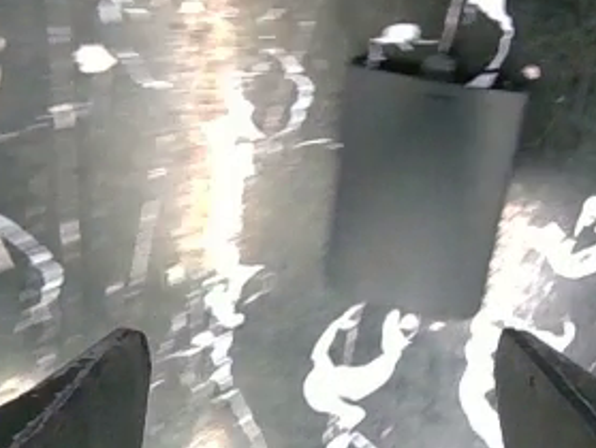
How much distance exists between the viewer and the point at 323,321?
8.31 inches

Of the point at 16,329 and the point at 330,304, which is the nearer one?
the point at 330,304

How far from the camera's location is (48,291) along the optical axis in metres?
0.23

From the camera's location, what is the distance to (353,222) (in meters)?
0.20

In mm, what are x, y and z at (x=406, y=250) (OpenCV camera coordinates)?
(26, 6, 196)

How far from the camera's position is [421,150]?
0.600ft

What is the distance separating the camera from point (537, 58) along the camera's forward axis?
0.564 ft

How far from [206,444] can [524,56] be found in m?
0.14

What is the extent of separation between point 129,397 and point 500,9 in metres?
0.10

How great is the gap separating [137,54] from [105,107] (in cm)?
1.6

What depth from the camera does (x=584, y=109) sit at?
17.4cm

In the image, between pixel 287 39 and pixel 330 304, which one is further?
pixel 330 304

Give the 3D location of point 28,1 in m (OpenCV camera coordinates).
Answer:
(-0.062, -0.051, 0.197)

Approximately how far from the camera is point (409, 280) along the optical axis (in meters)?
0.20

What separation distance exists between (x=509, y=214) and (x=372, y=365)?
0.05m

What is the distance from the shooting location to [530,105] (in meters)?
0.18

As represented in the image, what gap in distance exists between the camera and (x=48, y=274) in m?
0.23

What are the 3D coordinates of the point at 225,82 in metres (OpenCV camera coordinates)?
(-0.016, -0.032, 0.192)

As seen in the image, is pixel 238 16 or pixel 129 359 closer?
pixel 129 359

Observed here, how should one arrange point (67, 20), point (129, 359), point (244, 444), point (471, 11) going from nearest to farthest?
point (129, 359), point (471, 11), point (67, 20), point (244, 444)

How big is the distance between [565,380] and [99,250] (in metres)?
0.14

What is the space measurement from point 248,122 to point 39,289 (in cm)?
8.1

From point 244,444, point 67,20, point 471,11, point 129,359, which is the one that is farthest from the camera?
point 244,444
